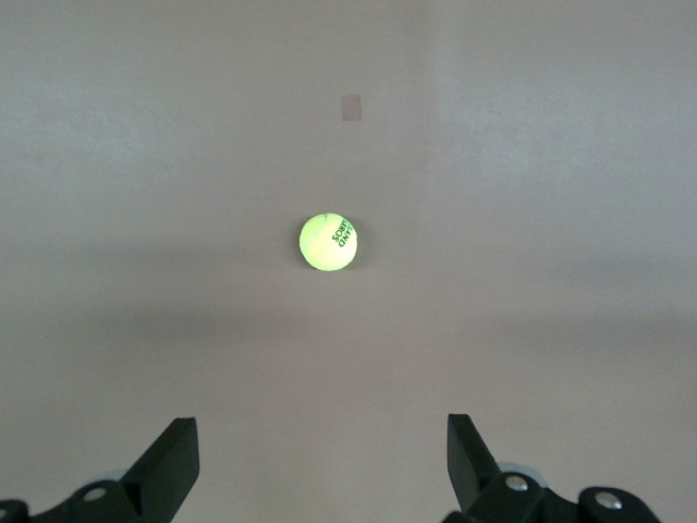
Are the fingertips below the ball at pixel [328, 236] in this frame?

Yes.

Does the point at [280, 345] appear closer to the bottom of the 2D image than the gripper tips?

No.

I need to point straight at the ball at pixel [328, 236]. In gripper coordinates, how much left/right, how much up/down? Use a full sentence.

Aligning the claw with the ball at pixel [328, 236] in the end effector's frame takes 1.8 centimetres to the left and 6.7 centimetres up.

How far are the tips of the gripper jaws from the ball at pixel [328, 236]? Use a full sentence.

The gap from the gripper tips to the ball at pixel [328, 236] is around 34.1 centimetres.

